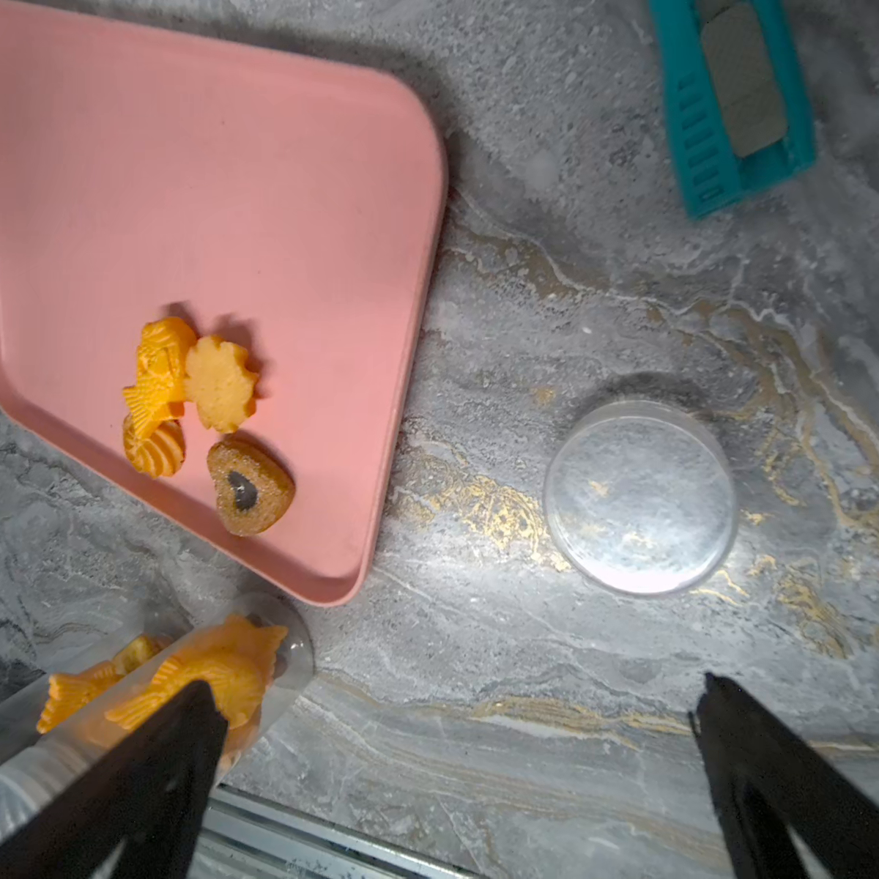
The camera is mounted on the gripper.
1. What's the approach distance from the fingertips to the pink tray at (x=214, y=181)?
18.9 cm.
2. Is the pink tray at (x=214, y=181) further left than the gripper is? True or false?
True.
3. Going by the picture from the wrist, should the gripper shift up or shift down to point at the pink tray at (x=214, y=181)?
Up.
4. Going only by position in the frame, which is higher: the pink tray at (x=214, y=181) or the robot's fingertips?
The pink tray at (x=214, y=181).
